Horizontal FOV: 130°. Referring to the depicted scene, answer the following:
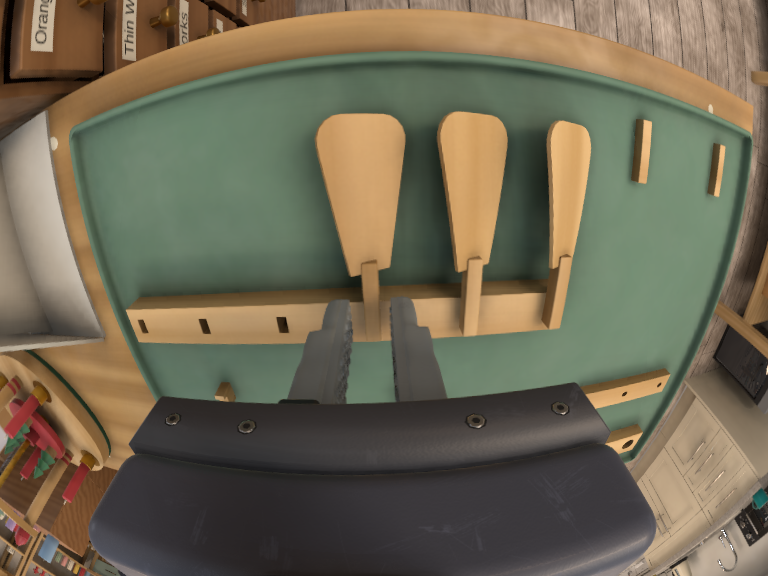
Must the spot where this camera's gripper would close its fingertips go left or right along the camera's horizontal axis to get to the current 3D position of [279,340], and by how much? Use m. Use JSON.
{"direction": "left", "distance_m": 0.055}

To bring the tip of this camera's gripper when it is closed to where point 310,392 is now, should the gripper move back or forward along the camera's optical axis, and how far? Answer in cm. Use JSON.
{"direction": "back", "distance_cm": 6.7}

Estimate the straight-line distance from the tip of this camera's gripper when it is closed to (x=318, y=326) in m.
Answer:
0.04

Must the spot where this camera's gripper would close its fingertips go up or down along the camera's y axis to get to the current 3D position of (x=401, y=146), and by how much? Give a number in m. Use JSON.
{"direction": "up", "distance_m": 0.081}

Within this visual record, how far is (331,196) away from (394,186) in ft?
0.11

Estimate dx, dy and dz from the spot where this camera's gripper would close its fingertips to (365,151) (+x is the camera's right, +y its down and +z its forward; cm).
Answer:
(-0.2, -7.5, -1.9)

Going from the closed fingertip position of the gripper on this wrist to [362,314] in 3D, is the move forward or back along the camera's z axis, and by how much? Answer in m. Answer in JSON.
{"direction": "forward", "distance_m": 0.021}

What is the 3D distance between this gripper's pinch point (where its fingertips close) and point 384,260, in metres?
0.03

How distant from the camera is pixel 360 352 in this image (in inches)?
8.60

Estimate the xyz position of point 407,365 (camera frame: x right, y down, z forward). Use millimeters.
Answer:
(8, 25, 108)

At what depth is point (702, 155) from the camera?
15.5 centimetres

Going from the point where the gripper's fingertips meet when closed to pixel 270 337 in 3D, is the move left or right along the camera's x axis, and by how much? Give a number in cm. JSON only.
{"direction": "left", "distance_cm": 6.0}

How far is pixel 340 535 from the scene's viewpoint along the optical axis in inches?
1.72

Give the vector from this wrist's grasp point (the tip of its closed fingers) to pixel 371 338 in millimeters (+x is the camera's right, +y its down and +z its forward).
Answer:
(0, 13, 14)

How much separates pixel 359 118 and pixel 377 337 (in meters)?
0.11

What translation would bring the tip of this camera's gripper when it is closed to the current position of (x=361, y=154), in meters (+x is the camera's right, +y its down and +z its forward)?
(-0.004, -0.073, -0.020)

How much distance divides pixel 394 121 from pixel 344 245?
63 millimetres

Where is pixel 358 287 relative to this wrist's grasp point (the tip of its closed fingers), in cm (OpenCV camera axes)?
(-0.8, -1.4, 3.3)

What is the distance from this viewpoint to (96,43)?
13.9cm

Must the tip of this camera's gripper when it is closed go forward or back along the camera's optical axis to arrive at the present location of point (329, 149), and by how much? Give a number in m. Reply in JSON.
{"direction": "back", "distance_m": 0.028}
